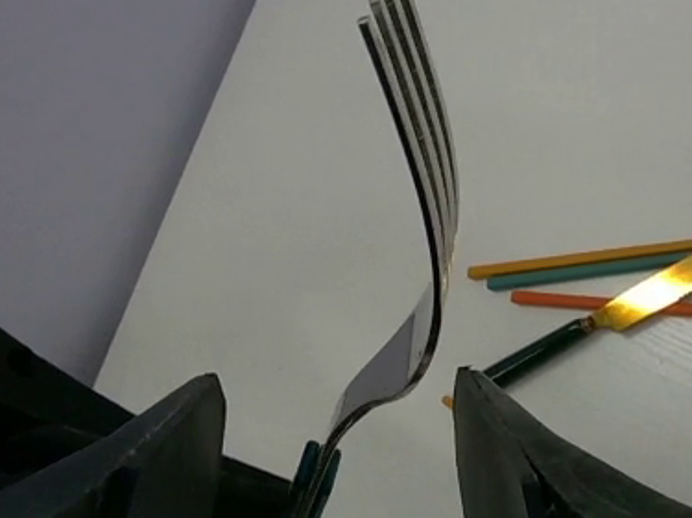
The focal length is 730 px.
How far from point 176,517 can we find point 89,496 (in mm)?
32

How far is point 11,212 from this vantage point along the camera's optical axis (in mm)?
662

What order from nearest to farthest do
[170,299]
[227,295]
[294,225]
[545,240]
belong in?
[545,240] → [294,225] → [227,295] → [170,299]

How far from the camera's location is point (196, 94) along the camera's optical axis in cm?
72.4

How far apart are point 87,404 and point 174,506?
7.8 cm

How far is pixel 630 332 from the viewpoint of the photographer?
0.343 metres

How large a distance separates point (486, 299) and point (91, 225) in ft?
1.448

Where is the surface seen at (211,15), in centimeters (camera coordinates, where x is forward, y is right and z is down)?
(70.8, -12.8, -23.1)

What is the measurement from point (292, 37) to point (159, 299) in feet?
0.873

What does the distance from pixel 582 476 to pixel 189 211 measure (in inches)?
24.84

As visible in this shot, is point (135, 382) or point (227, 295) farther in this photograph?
point (135, 382)

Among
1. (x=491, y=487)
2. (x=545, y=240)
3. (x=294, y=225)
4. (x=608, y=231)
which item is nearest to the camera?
(x=491, y=487)

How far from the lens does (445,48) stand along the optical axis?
49.3 centimetres

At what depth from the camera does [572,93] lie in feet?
1.336

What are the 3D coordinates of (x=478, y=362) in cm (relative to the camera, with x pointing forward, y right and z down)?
(40.2, 7.4, 5.8)

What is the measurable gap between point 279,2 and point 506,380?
44.1 centimetres

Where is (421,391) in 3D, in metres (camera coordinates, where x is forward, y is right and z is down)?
(0.425, 0.044, 0.078)

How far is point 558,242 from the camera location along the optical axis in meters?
0.386

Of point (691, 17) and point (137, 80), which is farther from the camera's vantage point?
point (137, 80)

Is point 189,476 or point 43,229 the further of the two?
point 43,229

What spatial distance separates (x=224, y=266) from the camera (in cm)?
61.7

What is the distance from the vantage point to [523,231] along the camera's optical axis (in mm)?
404

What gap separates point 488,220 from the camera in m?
0.425
